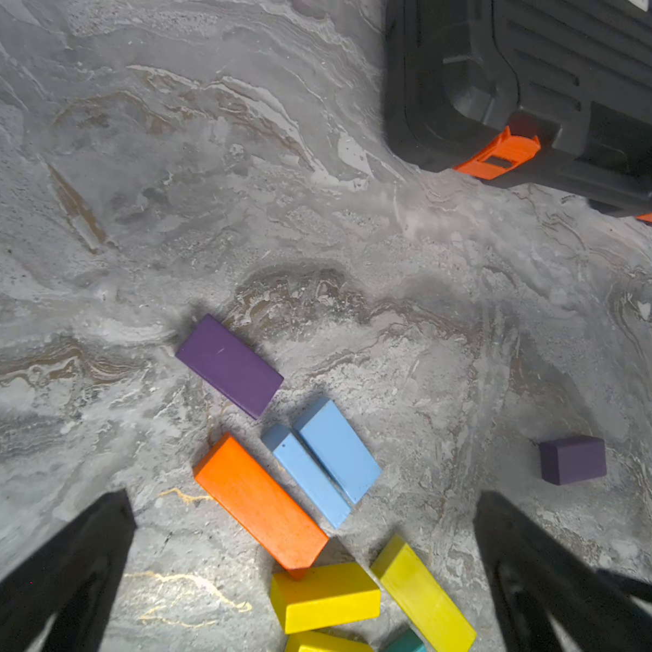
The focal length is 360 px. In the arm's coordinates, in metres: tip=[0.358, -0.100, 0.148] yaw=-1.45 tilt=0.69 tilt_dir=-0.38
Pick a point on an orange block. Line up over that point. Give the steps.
Orange block: pixel (232, 478)
Where the gripper would land: (221, 426)
Gap right in the image ≈ 0.005 m
Gap up in the image ≈ -0.025 m
Image right, in the arm's axes = (cos(yaw), sin(yaw)) = (cos(-1.45), sin(-1.45)) = (0.121, -0.993)
Image up, in the arm's axes = (-sin(yaw), cos(yaw)) = (0.993, 0.121)
Move = gap right × image right + gap up × image up = 0.005 × (0.121, -0.993) + (-0.025) × (0.993, 0.121) = (-0.024, -0.008) m
Target = tip + move = (0.358, -0.100) + (-0.024, -0.008) = (0.334, -0.108) m
Length of the move = √((-0.024)² + (-0.008)²) = 0.025 m
Already lined up (within 0.02 m)? 0.025 ≥ 0.02, so no
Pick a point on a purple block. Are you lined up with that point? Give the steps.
Purple block: pixel (211, 351)
Where the gripper would land: (221, 426)
Gap right in the image ≈ -0.009 m
Gap up in the image ≈ 0.042 m
Image right, in the arm's axes = (cos(yaw), sin(yaw)) = (cos(-1.45), sin(-1.45)) = (0.121, -0.993)
Image up, in the arm's axes = (-sin(yaw), cos(yaw)) = (0.993, 0.121)
Move = gap right × image right + gap up × image up = -0.009 × (0.121, -0.993) + 0.042 × (0.993, 0.121) = (0.041, 0.014) m
Target = tip + move = (0.358, -0.100) + (0.041, 0.014) = (0.399, -0.086) m
Length of the move = √(0.041² + 0.014²) = 0.043 m
Lined up (within 0.02 m)? 0.043 ≥ 0.02, so no
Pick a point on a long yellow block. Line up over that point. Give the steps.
Long yellow block: pixel (399, 569)
Where the gripper would land: (221, 426)
Gap right in the image ≈ 0.117 m
Gap up in the image ≈ -0.092 m
Image right, in the arm's axes = (cos(yaw), sin(yaw)) = (cos(-1.45), sin(-1.45)) = (0.121, -0.993)
Image up, in the arm's axes = (-sin(yaw), cos(yaw)) = (0.993, 0.121)
Move = gap right × image right + gap up × image up = 0.117 × (0.121, -0.993) + (-0.092) × (0.993, 0.121) = (-0.077, -0.127) m
Target = tip + move = (0.358, -0.100) + (-0.077, -0.127) = (0.281, -0.227) m
Length of the move = √((-0.077)² + (-0.127)²) = 0.149 m
Already lined up (within 0.02 m)? 0.149 ≥ 0.02, so no
